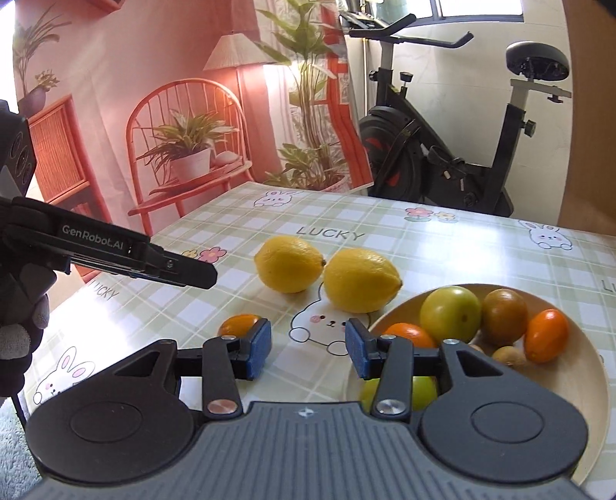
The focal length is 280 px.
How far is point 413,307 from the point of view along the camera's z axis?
0.673 feet

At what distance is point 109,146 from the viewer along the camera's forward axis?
64.5 cm

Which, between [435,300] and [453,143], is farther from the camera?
[453,143]

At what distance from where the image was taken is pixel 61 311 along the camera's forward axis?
0.302m

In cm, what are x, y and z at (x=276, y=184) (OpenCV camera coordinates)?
(-10.5, -24.9, 101.0)

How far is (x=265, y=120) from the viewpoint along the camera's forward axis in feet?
3.025

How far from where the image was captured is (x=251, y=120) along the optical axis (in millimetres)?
885

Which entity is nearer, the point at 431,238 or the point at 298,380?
the point at 298,380

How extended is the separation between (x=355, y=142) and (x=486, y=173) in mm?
546

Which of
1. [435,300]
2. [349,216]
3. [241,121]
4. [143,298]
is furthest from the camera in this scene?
[241,121]

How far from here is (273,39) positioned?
0.780 metres

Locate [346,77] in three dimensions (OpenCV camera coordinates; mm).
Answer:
(167, -713, 1002)

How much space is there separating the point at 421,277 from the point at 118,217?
83.5cm

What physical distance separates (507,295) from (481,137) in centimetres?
117.9

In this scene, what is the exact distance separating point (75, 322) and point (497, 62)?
1421 mm

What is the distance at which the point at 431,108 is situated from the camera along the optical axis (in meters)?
1.124

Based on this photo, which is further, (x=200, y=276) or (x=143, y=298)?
(x=143, y=298)

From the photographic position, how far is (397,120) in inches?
39.27

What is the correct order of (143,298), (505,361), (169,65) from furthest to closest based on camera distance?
(169,65)
(143,298)
(505,361)

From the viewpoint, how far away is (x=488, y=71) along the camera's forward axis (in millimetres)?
804

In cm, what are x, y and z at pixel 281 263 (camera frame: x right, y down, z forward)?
(-2.1, 0.8, 25.0)

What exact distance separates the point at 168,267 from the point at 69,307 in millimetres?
309

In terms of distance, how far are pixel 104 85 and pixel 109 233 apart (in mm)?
803
